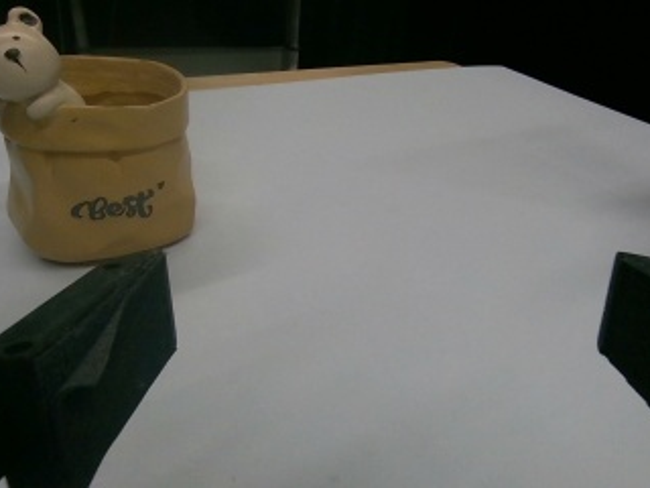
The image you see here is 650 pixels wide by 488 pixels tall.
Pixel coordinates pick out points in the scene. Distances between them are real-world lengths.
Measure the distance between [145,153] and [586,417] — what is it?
0.708 feet

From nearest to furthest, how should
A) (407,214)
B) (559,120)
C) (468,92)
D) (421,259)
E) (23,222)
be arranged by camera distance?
1. (23,222)
2. (421,259)
3. (407,214)
4. (559,120)
5. (468,92)

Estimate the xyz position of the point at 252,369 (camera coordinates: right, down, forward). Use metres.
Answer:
(-0.028, 0.050, 0.177)

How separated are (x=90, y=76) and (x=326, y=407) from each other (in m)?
0.194

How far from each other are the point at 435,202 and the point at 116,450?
9.14 inches

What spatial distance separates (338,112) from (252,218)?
0.197 m

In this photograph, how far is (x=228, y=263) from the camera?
0.746ft

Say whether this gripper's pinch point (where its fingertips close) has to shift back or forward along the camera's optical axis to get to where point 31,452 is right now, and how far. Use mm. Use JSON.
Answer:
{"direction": "back", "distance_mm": 57}

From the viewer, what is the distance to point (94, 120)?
0.583 ft

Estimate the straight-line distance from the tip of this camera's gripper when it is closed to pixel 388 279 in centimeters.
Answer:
11.9

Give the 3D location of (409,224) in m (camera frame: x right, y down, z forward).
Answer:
(0.053, -0.012, 0.275)

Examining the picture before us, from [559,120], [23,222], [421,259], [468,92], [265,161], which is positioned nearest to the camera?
[23,222]

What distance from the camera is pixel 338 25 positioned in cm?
213.9

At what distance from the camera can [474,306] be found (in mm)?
221

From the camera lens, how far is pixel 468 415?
0.557ft

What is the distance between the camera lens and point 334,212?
0.276 metres

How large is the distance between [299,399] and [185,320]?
0.062 m

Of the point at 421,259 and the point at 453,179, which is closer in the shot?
the point at 421,259

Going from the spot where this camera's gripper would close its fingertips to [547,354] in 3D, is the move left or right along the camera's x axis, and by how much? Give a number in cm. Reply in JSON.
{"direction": "right", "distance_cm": 8.9}

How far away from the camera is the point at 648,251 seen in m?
0.281

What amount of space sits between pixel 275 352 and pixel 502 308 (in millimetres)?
119

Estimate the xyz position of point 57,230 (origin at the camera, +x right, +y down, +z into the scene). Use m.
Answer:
(-0.117, -0.006, 0.197)

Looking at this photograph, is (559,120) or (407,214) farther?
(559,120)

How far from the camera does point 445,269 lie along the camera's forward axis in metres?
0.243

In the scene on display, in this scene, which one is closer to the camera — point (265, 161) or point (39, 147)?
point (39, 147)

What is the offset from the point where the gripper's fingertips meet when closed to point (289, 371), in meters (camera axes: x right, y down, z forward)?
(-0.029, 0.043, 0.065)

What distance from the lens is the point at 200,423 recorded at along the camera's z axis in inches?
6.15
